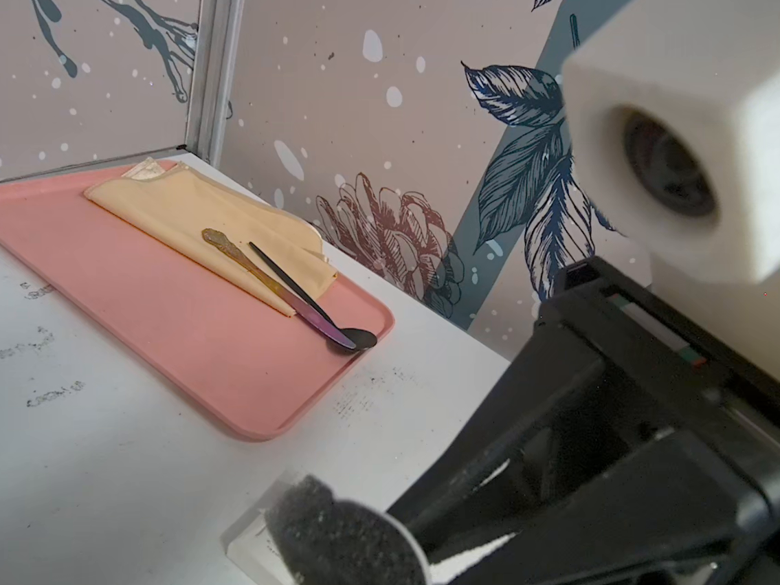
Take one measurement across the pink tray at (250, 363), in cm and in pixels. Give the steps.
Physical size ≈ 38.0 cm
Edges: (33, 181), (309, 407)
Size in the image = √((309 − 33)² + (407 − 181)²) = 357 px
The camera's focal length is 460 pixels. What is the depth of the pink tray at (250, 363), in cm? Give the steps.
Depth = focal length × physical size / size in the image = 460 × 38.0 / 357 = 49.0 cm
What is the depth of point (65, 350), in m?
0.381
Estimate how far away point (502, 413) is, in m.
0.120
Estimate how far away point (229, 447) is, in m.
0.379
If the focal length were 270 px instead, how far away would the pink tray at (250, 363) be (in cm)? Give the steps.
Depth = focal length × physical size / size in the image = 270 × 38.0 / 357 = 28.7 cm
